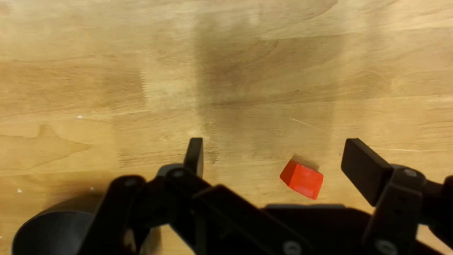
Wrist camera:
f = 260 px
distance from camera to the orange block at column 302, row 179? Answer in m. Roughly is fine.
It's roughly 0.32 m from the lens.
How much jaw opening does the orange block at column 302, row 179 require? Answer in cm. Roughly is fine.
I'd put it at 3 cm.
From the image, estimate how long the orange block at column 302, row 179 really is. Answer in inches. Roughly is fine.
Maybe 2 in.
